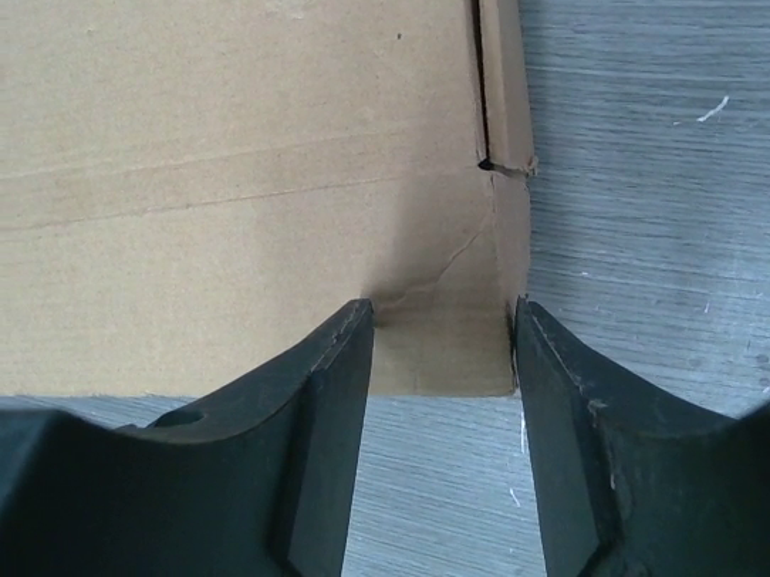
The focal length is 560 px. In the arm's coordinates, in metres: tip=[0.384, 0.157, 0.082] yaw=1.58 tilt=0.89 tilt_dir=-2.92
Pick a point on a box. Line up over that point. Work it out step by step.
Box: pixel (266, 115)
Spot straight below the gripper: (438, 309)
Error right in the image ≈ -0.049 m
Error up in the image ≈ 0.053 m
Image right, in the arm's axes = (cos(yaw), sin(yaw)) = (cos(1.58), sin(1.58)) = (-0.009, 1.000)
Image up, in the arm's axes = (-sin(yaw), cos(yaw)) = (-1.000, -0.009)
Move = error right * image right + error up * image up = -0.049 * (-0.009, 1.000) + 0.053 * (-1.000, -0.009) = (-0.053, -0.049) m
Goal = tip + move = (0.384, 0.157) + (-0.053, -0.049) = (0.331, 0.108) m
Distance to move = sqrt((-0.053)^2 + (-0.049)^2) = 0.072 m
Lined up before the move (within 0.02 m)? 0.072 >= 0.02, so no
